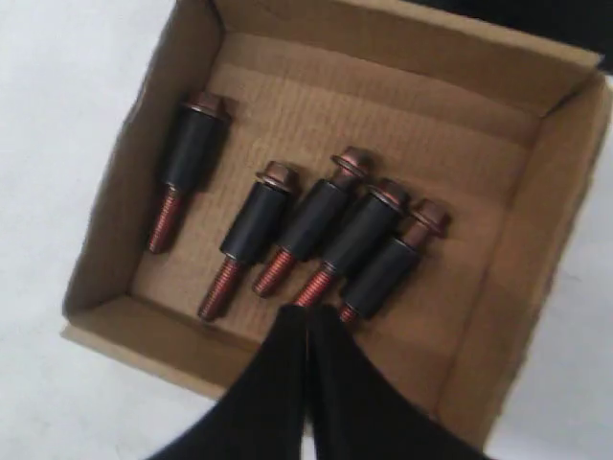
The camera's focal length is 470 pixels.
Q1. What's the distance to the point at x=389, y=26 from the camera position in mm? A rough figure will do. Tell me briefly.
A1. Depth: 182 millimeters.

Q2. What's the distance to the point at x=385, y=124 from the camera position in mm? A rough figure will do. Tell me briefly.
A2. Depth: 211 millimeters.

Q3. What's the distance to the side wall at x=116, y=225 from the camera position in mm? A rough figure will do. Tell me briefly.
A3. Depth: 187 millimeters.

Q4. What's the distance to the point at x=385, y=256 from the camera position in mm? A rough figure will do. Tell me briefly.
A4. Depth: 190 millimeters.

